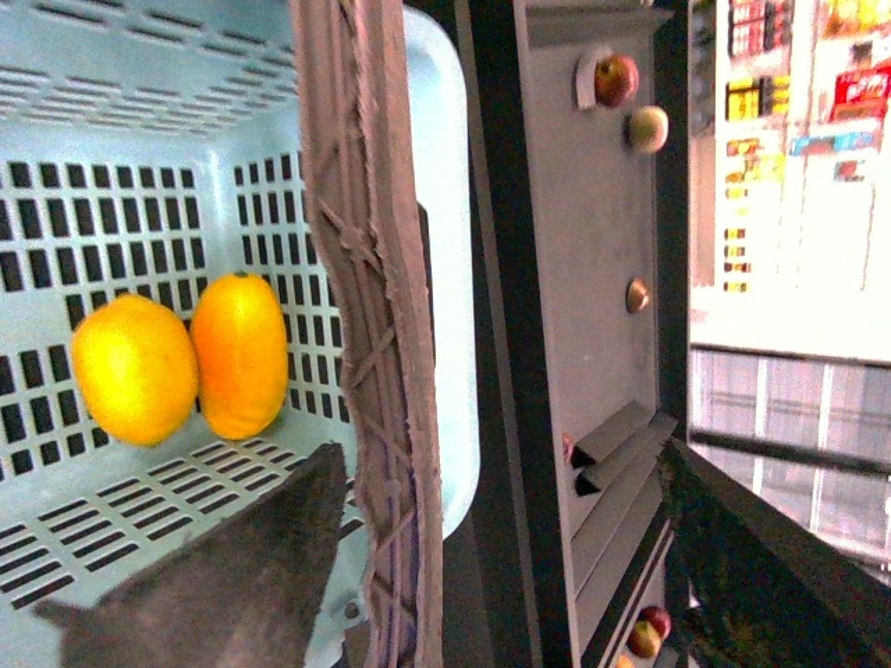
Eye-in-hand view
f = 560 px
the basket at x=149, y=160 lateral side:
Left
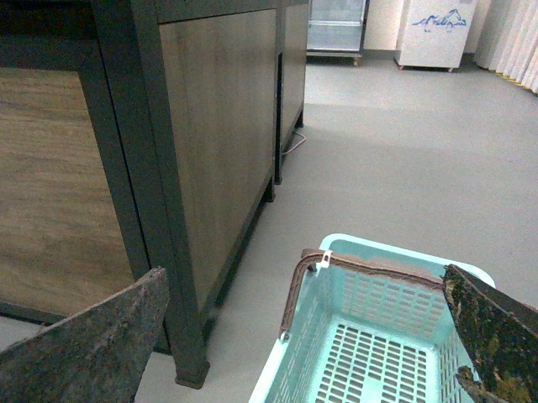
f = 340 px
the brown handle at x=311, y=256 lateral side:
Right
